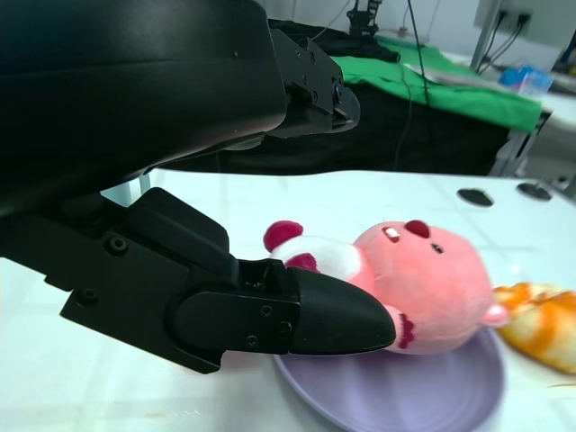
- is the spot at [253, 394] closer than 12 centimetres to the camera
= No
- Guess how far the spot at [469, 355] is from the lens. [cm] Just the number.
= 32.4
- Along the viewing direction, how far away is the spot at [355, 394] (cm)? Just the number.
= 27.8
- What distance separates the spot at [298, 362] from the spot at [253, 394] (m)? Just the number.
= 0.045
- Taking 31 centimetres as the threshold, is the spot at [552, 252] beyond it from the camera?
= Yes
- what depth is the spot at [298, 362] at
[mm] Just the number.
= 295
